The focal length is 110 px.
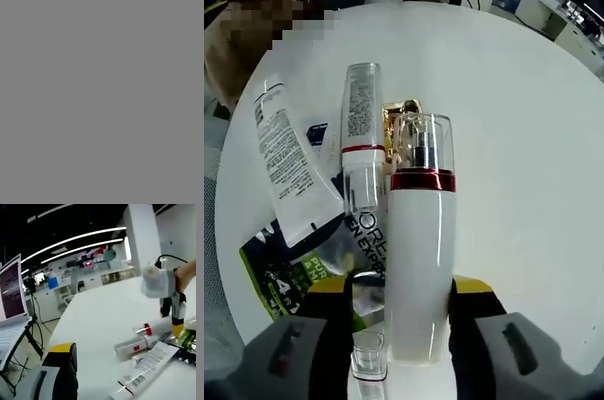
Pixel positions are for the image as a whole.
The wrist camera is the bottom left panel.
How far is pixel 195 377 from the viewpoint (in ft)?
0.381

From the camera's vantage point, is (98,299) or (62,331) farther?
(98,299)

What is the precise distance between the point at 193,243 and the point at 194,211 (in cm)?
85.0

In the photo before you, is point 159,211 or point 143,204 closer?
point 143,204

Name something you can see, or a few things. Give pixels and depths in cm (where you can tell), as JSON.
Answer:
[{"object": "open laptop", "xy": [6, 298]}, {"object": "white pillar", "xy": [141, 235], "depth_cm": 219.9}, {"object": "large white table", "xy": [108, 309], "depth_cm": 57.4}]

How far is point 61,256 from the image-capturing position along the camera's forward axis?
526.6 centimetres

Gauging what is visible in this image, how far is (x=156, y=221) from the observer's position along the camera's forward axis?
2.515 meters

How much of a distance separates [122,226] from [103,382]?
183.40 inches

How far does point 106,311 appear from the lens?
55.1 centimetres

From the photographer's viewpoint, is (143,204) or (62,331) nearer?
(62,331)

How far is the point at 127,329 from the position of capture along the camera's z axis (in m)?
0.365

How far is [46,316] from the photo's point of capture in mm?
2648

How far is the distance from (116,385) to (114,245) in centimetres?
561.7

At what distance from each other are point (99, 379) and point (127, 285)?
0.804m

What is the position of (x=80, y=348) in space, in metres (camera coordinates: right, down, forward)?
(-0.067, 0.152, 0.352)

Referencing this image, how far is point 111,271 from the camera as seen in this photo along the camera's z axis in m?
2.530

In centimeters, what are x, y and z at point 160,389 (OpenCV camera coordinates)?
(9.9, 17.4, 14.1)

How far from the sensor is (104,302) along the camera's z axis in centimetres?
67.1
